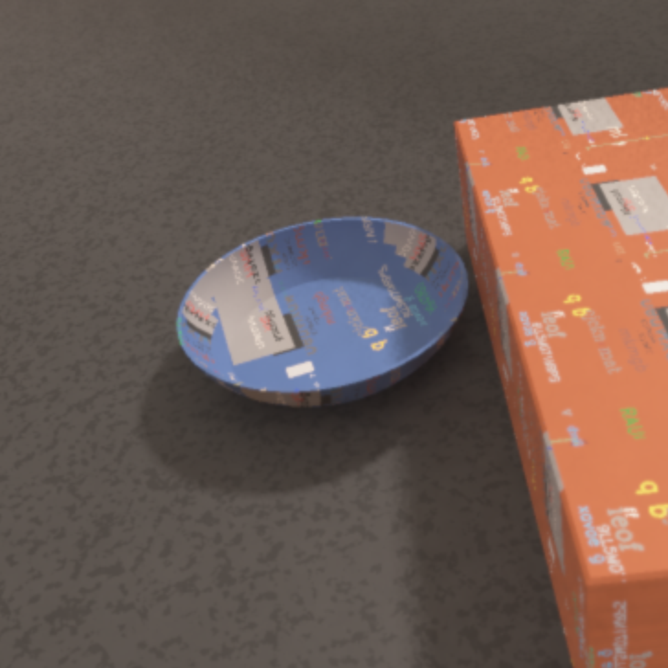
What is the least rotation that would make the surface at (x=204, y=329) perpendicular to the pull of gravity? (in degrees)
51°
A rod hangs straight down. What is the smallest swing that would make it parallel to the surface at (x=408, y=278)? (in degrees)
47°
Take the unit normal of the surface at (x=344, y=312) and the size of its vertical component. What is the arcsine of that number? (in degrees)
90°
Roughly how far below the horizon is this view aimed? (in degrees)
37°
